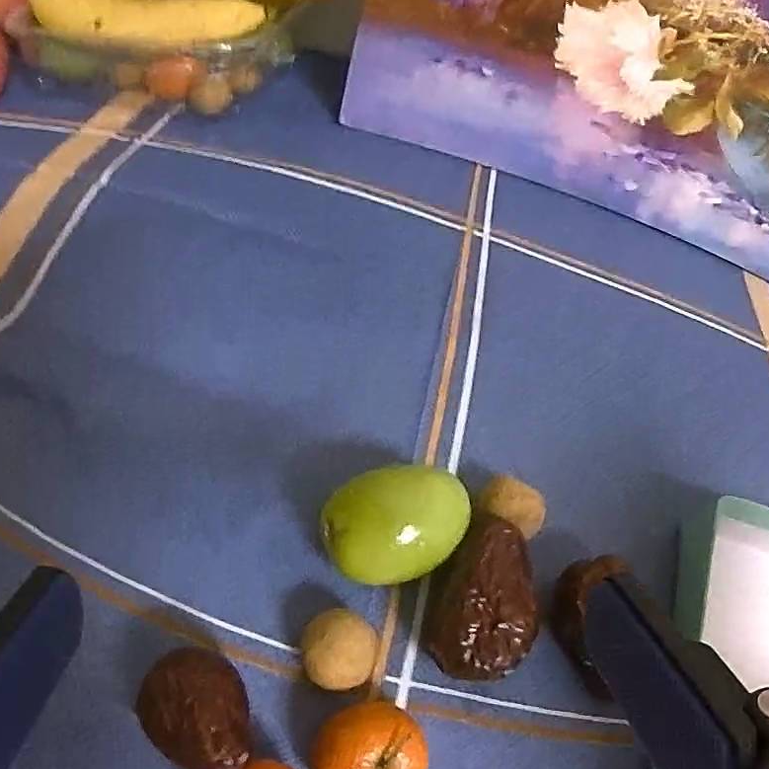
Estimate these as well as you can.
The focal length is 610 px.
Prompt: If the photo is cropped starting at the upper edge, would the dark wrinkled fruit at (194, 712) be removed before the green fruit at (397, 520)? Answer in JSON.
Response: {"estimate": "no"}

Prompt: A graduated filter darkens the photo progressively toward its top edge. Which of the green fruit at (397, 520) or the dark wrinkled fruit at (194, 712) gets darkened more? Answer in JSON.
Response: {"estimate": "the green fruit"}

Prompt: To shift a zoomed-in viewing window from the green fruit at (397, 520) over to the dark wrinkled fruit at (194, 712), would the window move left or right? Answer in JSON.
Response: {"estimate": "left"}

